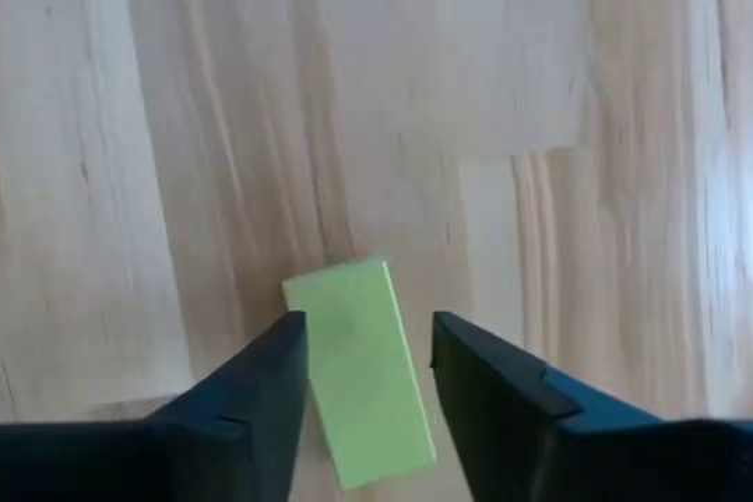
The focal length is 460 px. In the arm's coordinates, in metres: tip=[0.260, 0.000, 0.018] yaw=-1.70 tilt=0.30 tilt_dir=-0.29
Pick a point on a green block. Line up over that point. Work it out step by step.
Green block: at (356, 369)
Spot straight below the gripper: (370, 318)
Offset right in the image ≈ -0.003 m
Offset up in the image ≈ -0.014 m
Image right, in the arm's axes = (cos(yaw), sin(yaw)) = (cos(-1.70), sin(-1.70)) = (-0.129, -0.992)
Image up, in the arm's axes = (-sin(yaw), cos(yaw)) = (0.992, -0.129)
Move = offset right · image right + offset up · image up = -0.003 · (-0.129, -0.992) + (-0.014) · (0.992, -0.129) = (-0.014, 0.005) m
Target = tip + move = (0.260, 0.000) + (-0.014, 0.005) = (0.246, 0.005) m
Length of the move = √((-0.014)² + 0.005²) = 0.015 m
Lined up before moving (within 0.02 m)? 0.015 < 0.02, so yes
